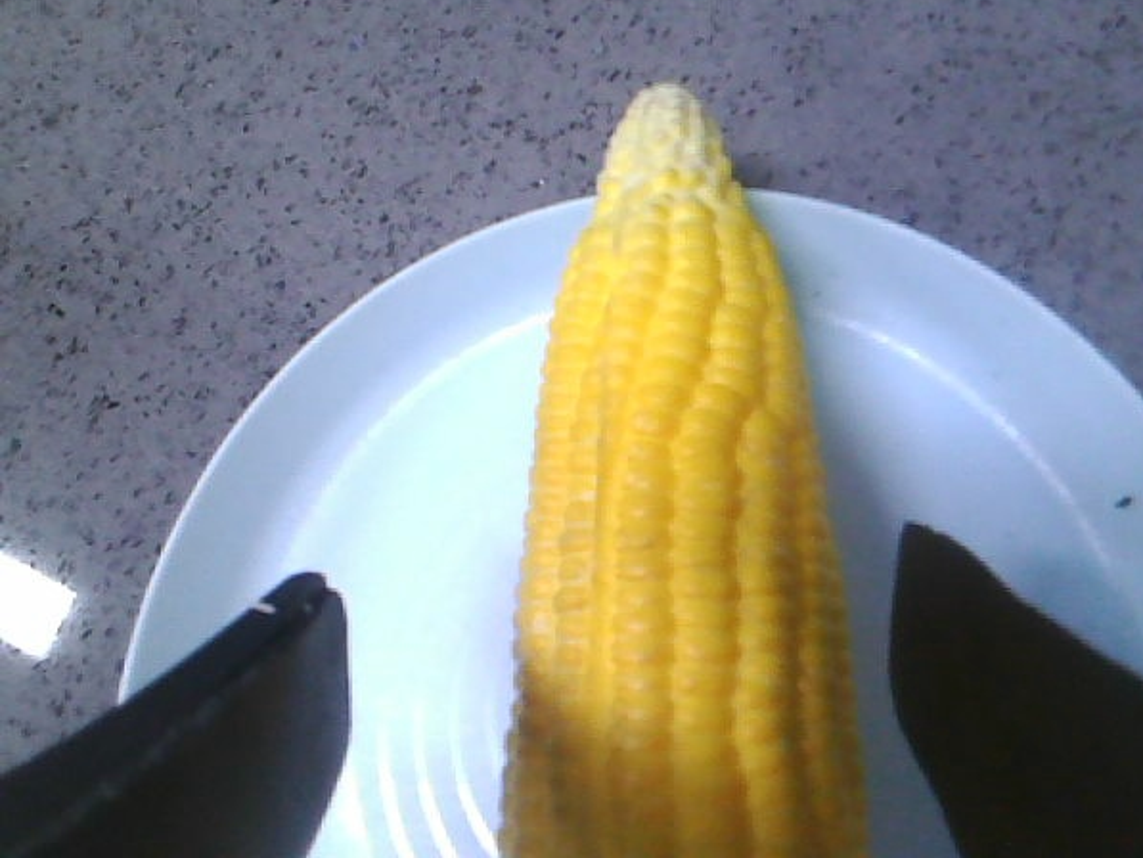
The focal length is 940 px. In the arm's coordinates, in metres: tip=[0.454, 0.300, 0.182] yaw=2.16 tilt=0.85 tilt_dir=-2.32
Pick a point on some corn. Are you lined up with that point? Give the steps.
Corn: pixel (682, 728)
Spot straight below the gripper: (649, 649)
Gap right in the picture ≈ 0.004 m
Gap up in the picture ≈ -0.010 m
Picture right, in the arm's axes = (cos(yaw), sin(yaw)) = (cos(2.16), sin(2.16)) = (-0.556, 0.831)
Picture up, in the arm's axes = (-sin(yaw), cos(yaw)) = (-0.831, -0.556)
Move = gap right · picture right + gap up · picture up = 0.004 · (-0.556, 0.831) + (-0.010) · (-0.831, -0.556) = (0.006, 0.009) m
New position = tip + move = (0.454, 0.300) + (0.006, 0.009) = (0.460, 0.309) m
Distance to move = √(0.006² + 0.009²) = 0.011 m
Lined up (within 0.02 m)? 0.011 < 0.02, so yes
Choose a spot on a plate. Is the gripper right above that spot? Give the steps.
Plate: pixel (977, 422)
Spot straight below the gripper: (649, 649)
Gap right in the picture ≈ 0.051 m
Gap up in the picture ≈ 0.043 m
Picture right, in the arm's axes = (cos(yaw), sin(yaw)) = (cos(2.16), sin(2.16)) = (-0.556, 0.831)
Picture up, in the arm's axes = (-sin(yaw), cos(yaw)) = (-0.831, -0.556)
Move = gap right · picture right + gap up · picture up = 0.051 · (-0.556, 0.831) + 0.043 · (-0.831, -0.556) = (-0.064, 0.018) m
New position = tip + move = (0.454, 0.300) + (-0.064, 0.018) = (0.390, 0.318) m
Distance to move = √((-0.064)² + 0.018²) = 0.066 m
Lined up (within 0.02 m)? 0.066 ≥ 0.02, so no
